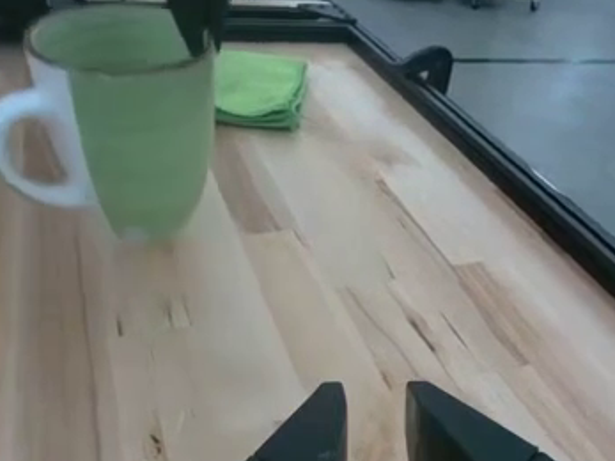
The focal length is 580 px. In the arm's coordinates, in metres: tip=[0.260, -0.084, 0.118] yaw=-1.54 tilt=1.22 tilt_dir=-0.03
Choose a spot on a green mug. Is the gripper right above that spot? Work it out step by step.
Green mug: at (124, 112)
Spot straight below the gripper: below the picture
Error right in the picture ~ -0.094 m
Error up in the picture ~ 0.180 m
Picture right, in the arm's axes = (cos(yaw), sin(yaw)) = (cos(-1.54), sin(-1.54)) = (0.031, -1.000)
Picture up, in the arm's axes = (-sin(yaw), cos(yaw)) = (1.000, 0.031)
Move = error right * picture right + error up * picture up = -0.094 * (0.031, -1.000) + 0.180 * (1.000, 0.031) = (0.177, 0.100) m
Goal = tip + move = (0.260, -0.084) + (0.177, 0.100) = (0.437, 0.016) m
Length of the move = sqrt(0.177**2 + 0.100**2) = 0.203 m
Lined up (within 0.02 m)? 0.203 >= 0.02, so no
